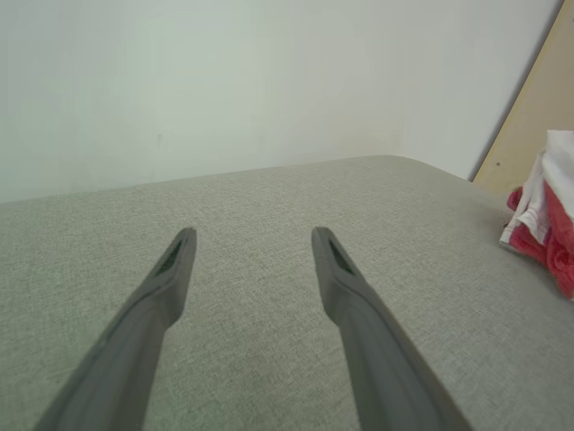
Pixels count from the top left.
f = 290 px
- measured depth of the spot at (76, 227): 0.183m
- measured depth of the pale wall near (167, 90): 0.379m
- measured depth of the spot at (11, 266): 0.140m
